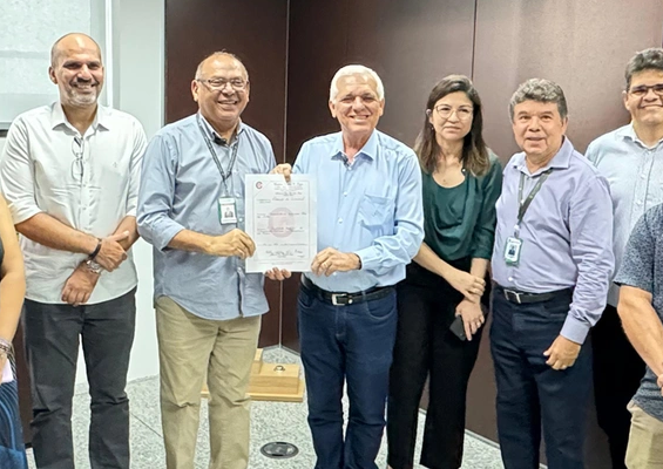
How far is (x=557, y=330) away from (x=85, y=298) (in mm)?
1644

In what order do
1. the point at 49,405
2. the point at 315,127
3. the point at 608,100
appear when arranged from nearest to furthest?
the point at 49,405 → the point at 608,100 → the point at 315,127

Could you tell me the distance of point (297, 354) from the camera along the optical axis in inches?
213

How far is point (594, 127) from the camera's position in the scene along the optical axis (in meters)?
3.61

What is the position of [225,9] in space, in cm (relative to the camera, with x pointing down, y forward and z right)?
(-131, 499, -63)

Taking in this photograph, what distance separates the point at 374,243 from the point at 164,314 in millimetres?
795

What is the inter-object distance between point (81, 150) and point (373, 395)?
137 cm

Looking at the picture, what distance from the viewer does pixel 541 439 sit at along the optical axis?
3.63m

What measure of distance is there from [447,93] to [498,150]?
3.36 ft

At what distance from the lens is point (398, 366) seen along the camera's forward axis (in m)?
3.24

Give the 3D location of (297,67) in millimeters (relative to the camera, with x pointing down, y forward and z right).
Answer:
(-1018, 5217, -215)

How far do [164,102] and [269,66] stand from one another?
0.72 m

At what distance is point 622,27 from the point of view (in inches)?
137

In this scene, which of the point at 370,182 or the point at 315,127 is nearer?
the point at 370,182

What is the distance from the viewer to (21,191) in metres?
2.82

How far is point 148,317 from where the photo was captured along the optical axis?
16.5ft

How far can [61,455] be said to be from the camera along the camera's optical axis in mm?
2955

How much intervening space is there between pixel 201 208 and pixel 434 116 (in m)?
0.93

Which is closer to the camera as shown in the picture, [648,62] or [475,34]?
[648,62]

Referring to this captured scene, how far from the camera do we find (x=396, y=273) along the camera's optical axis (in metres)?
3.02

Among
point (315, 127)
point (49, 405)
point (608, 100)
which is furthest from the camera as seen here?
point (315, 127)

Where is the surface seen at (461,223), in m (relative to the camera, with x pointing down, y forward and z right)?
(-0.04, 3.15, 0.48)
